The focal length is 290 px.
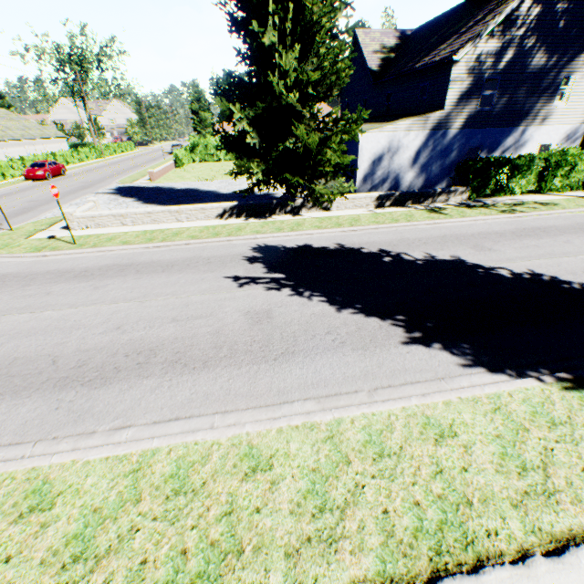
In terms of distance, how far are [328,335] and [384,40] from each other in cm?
3165

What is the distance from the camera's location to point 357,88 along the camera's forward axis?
2856 centimetres

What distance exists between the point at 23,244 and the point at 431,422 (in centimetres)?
1584

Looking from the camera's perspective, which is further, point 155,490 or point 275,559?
point 155,490

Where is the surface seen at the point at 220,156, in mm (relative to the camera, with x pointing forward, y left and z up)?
(39125, 9598, 18156)

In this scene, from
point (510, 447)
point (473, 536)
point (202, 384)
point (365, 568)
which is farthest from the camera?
point (202, 384)

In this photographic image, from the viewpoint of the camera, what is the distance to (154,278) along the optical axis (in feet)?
30.0

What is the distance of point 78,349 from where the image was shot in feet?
20.5

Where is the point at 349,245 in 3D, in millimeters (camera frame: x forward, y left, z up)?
(11070, -2162, 1747)

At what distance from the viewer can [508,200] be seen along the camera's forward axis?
15977 millimetres

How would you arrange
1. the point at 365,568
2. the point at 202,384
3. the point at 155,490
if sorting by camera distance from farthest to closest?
the point at 202,384, the point at 155,490, the point at 365,568

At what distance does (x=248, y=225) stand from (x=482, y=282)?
9.37 m

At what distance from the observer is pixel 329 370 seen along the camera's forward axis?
18.1 ft

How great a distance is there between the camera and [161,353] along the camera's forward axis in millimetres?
6074

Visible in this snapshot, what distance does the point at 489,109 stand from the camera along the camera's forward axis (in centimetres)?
1733

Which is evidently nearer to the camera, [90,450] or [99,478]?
[99,478]

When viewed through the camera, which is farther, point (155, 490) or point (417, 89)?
point (417, 89)

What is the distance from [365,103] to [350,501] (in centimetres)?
3222

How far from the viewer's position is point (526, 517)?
10.8ft

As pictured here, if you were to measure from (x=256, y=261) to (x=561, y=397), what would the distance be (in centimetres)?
819

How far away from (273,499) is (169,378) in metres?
2.97

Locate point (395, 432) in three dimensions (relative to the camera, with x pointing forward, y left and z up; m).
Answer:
(4.26, -1.51, -2.04)

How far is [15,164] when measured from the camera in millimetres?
30922
